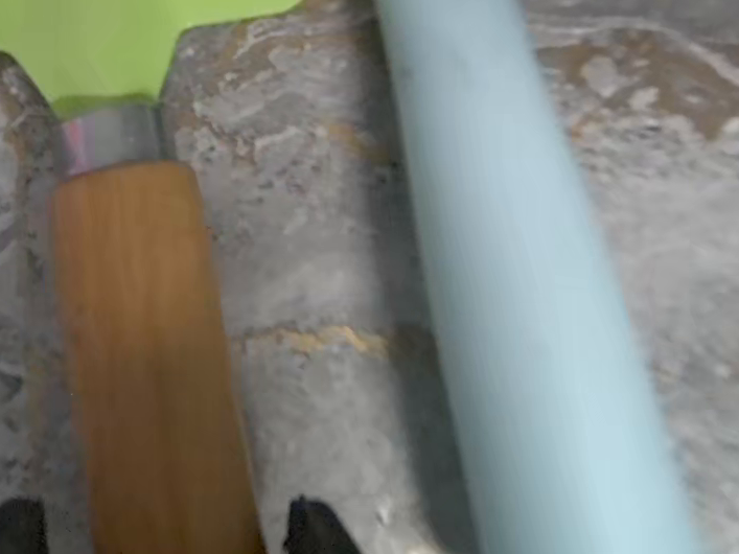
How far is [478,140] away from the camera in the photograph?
9.8 cm

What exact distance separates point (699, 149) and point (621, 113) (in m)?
0.013

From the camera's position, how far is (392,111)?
115 mm

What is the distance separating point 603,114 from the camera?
0.400 feet

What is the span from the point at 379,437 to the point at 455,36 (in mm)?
59

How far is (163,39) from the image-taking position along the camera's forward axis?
4.07 inches

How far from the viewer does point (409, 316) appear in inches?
4.70

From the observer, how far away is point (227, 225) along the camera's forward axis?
11.2cm

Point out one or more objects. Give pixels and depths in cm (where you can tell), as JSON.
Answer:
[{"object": "wooden handle", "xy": [151, 341]}, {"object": "blue trowel", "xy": [507, 263], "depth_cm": 9.8}]

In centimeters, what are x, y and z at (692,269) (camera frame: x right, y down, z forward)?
(4.7, -0.3, 12.8)

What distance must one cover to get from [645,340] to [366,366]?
0.043m

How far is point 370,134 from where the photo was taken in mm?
115

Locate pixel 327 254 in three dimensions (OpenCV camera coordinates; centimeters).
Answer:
(-0.7, -0.4, 11.5)

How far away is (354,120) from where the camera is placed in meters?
0.114
